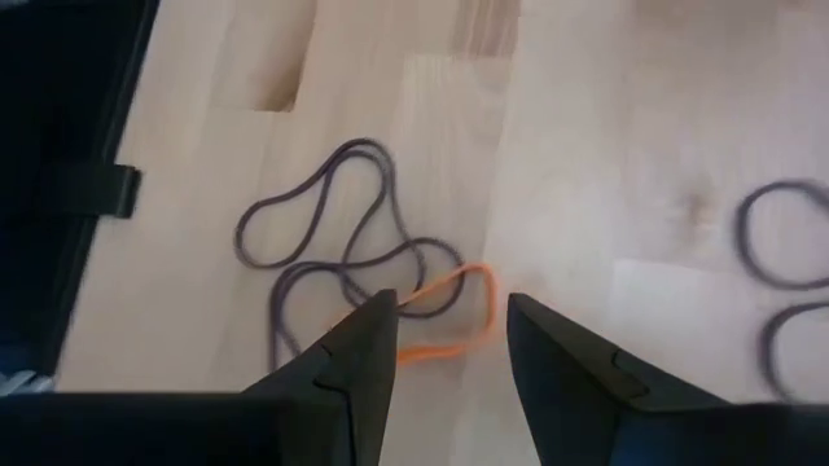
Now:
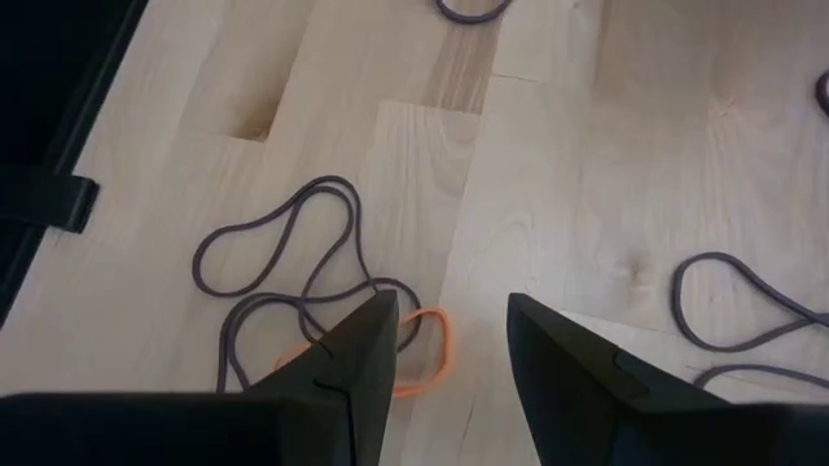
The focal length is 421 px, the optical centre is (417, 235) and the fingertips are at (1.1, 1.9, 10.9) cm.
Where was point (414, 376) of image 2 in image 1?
[463, 333]
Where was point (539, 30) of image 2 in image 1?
out of view
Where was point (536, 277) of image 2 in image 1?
[583, 224]
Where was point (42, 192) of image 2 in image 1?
[90, 184]
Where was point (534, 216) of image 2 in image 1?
[577, 162]
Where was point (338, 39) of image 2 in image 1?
out of view
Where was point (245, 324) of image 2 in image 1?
[290, 294]
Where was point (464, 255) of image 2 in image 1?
[505, 208]
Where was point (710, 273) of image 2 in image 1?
[783, 204]
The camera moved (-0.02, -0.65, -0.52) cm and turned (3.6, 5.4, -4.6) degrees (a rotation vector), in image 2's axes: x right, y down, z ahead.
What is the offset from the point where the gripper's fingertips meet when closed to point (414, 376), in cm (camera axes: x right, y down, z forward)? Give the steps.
In image 1: (463, 333)
Lens distortion: small
Corrected for the turn = (463, 333) rotated by (-3.6, -5.4, 4.6) degrees = (414, 363)
Parallax in y = 363 − 376 = -13 px
Pixels from centre = 363 − 235 = 128 px
Depth = (focal length × move down − pixels from centre × move ahead) ÷ parallax = (421 × (-0.65) − 128 × (-0.52)) ÷ (-13) = (-273.65 − (-66.56)) ÷ (-13) = -207.09 ÷ (-13) = 15.9 cm
Right of the camera = (x − centre x) × depth ÷ focal length = (414 − 417) × 15.9 ÷ 421 = -0.1 cm
Down from the camera = (y − centre y) × depth ÷ focal length = (376 − 235) × 15.9 ÷ 421 = 5.3 cm
From the fingertips = (right, down, depth) − fingertips = (-0.1, 5.3, 15.9) − (1.1, 1.9, 10.9) = (-1.2, 3.4, 5.0) cm
Is that point where the fingertips would close? no
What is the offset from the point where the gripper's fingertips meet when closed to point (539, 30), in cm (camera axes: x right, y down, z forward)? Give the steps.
In image 1: out of view, so can't triangulate
Estimated depth ≈ 19.3 cm
Right of the camera = (x − centre x) × depth ÷ focal length = (539 − 417) × 19.3 ÷ 421 = 5.6 cm
Down from the camera = (y − centre y) × depth ÷ focal length = (30 − 235) × 19.3 ÷ 421 = -9.4 cm
From the fingertips = (right, down, depth) − fingertips = (5.6, -9.4, 19.3) − (1.1, 1.9, 10.9) = (4.5, -11.3, 8.4) cm
Is that point where the fingertips would close? no
